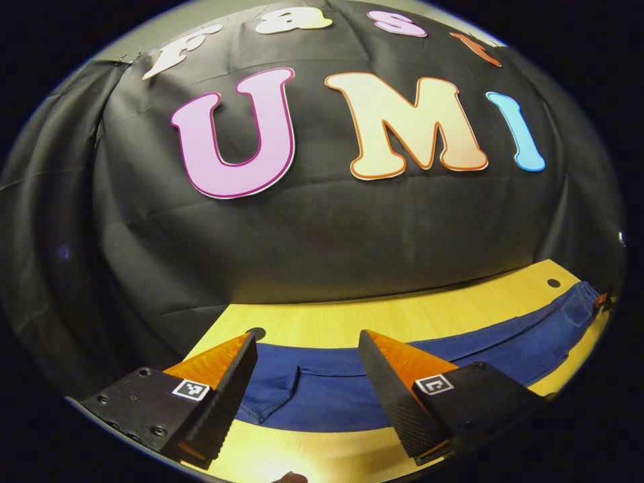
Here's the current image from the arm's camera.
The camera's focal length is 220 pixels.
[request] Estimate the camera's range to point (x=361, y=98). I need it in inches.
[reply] about 13.3 inches
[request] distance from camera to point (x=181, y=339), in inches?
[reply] about 22.8 inches
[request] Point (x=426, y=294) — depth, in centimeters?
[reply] about 49.3 centimeters
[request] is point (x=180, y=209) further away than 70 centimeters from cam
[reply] no
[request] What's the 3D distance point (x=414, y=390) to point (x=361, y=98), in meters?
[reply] about 0.488 meters
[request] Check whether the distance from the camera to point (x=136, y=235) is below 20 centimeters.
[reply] no
